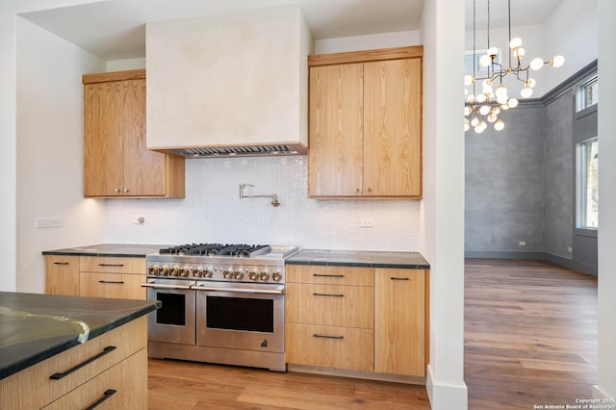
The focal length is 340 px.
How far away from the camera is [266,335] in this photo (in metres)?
2.63

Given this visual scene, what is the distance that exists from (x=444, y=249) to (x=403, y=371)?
3.22 ft

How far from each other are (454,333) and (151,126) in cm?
286

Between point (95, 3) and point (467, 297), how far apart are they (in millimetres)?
5388

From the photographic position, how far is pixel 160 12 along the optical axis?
2832 mm

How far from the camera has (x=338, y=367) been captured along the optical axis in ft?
8.29

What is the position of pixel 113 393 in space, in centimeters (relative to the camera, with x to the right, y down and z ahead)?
(-68, 66, 119)

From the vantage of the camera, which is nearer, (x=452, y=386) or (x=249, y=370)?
(x=452, y=386)

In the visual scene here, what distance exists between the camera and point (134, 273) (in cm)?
291

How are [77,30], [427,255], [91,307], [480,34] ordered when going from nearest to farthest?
[91,307]
[427,255]
[77,30]
[480,34]

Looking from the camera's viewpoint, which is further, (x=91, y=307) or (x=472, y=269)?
(x=472, y=269)

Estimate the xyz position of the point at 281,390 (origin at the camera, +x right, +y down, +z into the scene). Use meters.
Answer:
(-0.19, 1.32, 2.41)

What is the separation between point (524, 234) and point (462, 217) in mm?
7161

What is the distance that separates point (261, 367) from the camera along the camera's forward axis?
266 cm

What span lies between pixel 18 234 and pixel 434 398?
3.46 m

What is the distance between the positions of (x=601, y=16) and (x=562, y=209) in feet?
20.4

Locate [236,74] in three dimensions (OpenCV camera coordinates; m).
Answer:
(-0.60, -1.09, 2.82)

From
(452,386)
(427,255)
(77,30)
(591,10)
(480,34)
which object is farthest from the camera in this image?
(480,34)

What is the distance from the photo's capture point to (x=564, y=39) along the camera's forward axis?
6.63m

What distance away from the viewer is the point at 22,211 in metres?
2.88

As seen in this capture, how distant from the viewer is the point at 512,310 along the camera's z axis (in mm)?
4250

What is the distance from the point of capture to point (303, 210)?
10.7 feet
